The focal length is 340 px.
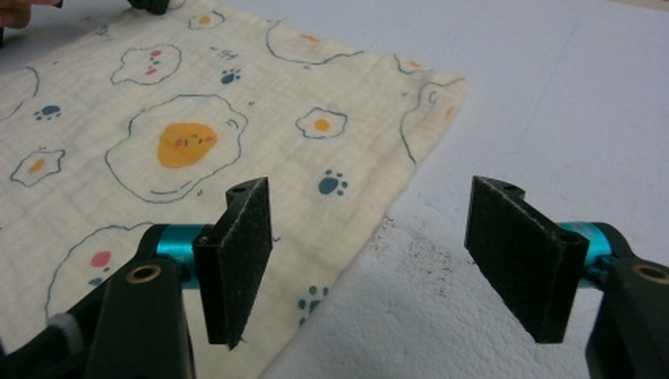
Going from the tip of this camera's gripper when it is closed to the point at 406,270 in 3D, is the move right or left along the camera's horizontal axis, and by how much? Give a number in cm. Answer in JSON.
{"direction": "right", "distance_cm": 2.1}

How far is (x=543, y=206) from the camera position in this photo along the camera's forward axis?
15.9 centimetres

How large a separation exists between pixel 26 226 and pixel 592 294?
0.821 feet

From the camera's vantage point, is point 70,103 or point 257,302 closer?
point 257,302

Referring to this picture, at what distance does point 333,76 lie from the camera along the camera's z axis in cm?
23.3

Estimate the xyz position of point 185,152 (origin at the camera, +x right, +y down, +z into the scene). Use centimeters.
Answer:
(-8.3, -2.1, 19.2)

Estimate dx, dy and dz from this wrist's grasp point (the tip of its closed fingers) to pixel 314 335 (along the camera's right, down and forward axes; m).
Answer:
(-0.016, 0.046, 0.015)

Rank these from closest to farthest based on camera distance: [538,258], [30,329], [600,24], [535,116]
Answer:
[538,258], [30,329], [535,116], [600,24]

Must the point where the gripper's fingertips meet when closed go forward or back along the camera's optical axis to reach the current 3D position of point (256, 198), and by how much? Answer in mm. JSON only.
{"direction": "back", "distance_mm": 21}

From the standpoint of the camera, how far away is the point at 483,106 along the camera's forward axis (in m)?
0.206

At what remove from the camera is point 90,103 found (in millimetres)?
225

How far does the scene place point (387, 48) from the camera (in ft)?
0.828

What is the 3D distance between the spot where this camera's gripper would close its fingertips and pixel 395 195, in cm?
5.9

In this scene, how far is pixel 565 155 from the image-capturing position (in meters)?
0.179

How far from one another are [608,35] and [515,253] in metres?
0.266

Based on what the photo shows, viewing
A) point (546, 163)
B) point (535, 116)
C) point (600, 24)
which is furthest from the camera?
point (600, 24)

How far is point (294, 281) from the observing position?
141mm

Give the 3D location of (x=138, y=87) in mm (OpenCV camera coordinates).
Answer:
(-135, -71, 234)

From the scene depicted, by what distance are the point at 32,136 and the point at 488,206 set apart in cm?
25.5

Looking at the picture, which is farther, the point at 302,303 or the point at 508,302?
the point at 302,303

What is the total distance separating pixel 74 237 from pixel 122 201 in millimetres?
26

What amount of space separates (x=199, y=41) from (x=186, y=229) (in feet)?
0.800

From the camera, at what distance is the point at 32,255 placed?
0.155m

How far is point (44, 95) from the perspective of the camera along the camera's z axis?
0.767 feet

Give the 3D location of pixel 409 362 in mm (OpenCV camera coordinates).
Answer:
(27, 61, 120)

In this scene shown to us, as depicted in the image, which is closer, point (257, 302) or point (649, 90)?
point (257, 302)

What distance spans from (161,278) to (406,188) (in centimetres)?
12.9
